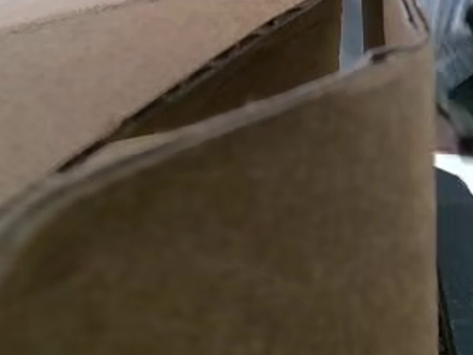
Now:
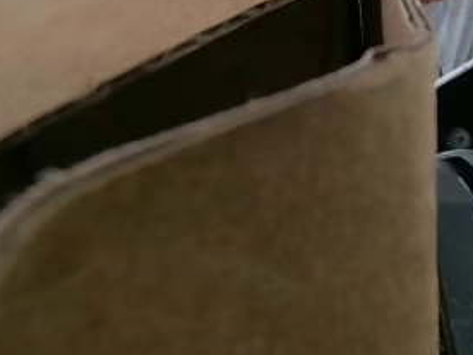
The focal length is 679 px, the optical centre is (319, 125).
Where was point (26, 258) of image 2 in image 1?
on the gripper
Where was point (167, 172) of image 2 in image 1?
on the gripper
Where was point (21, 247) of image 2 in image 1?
on the gripper
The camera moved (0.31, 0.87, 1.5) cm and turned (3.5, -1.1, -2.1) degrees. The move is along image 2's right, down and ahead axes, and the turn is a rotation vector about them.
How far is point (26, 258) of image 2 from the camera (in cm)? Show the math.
Match in image 1: it moves with the camera, so can't triangulate
Estimated depth ≈ 5.0 cm
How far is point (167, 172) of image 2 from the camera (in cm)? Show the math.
Match in image 1: it moves with the camera, so can't triangulate
Estimated depth ≈ 5.3 cm
